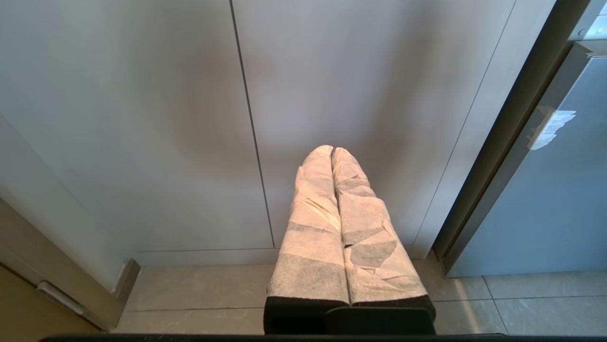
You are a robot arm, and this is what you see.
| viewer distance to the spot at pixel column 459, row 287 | 103.9 centimetres |
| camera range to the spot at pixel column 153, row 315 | 101.3 centimetres |
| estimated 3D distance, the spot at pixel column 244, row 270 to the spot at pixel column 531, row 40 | 100.8 centimetres |
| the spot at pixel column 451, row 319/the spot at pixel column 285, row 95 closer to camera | the spot at pixel column 285, row 95 |
